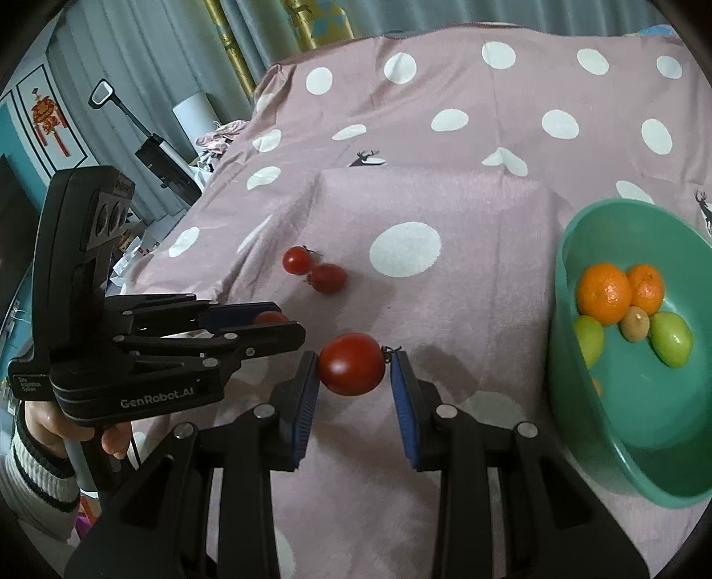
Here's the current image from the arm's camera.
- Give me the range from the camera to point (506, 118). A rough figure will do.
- 342 mm
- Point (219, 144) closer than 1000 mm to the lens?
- yes
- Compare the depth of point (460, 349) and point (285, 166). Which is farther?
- point (285, 166)
